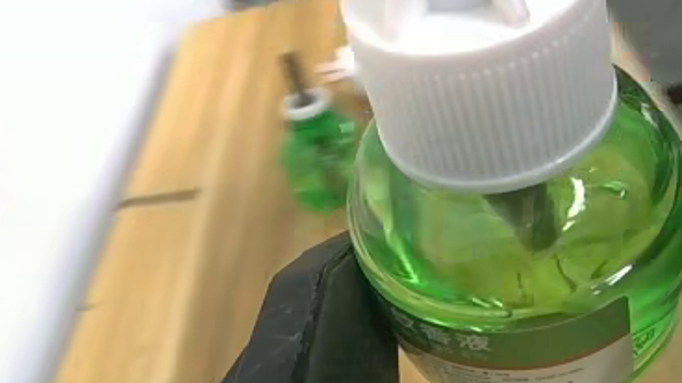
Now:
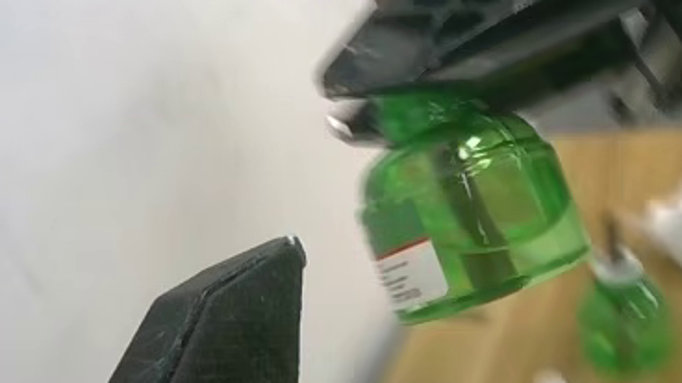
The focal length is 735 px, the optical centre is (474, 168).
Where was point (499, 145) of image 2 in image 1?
moved
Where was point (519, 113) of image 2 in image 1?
moved
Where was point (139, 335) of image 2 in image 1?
on the gripper
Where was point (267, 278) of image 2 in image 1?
on the gripper
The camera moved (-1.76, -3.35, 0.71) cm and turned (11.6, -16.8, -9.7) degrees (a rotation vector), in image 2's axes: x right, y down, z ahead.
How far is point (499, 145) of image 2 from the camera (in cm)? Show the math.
In image 1: it moved, so can't triangulate
Depth by eye ≈ 13.7 cm
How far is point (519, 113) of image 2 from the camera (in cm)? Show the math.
In image 1: it moved, so can't triangulate
Depth by eye ≈ 15.1 cm
